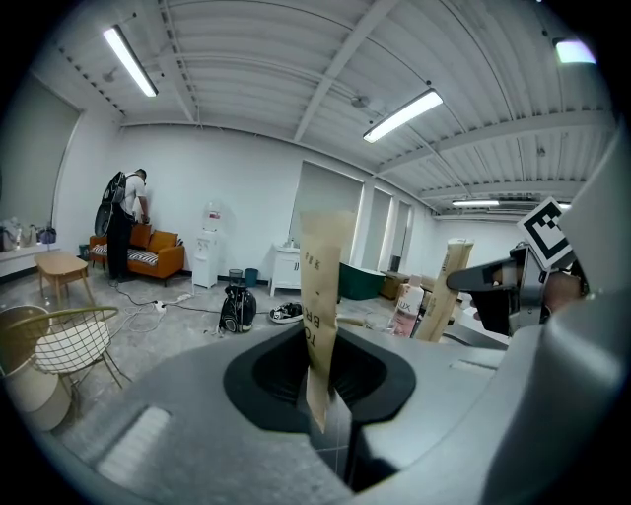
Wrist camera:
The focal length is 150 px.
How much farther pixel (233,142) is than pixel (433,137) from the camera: 0.52 m.
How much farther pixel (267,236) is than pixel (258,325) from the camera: 1.15 m.
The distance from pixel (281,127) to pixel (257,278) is 2.81 m.
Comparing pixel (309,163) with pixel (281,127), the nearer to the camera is pixel (281,127).
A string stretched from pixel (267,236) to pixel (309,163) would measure 1.69 m.
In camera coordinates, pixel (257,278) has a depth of 2.63 m.
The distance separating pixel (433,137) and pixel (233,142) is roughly 3.36 m.
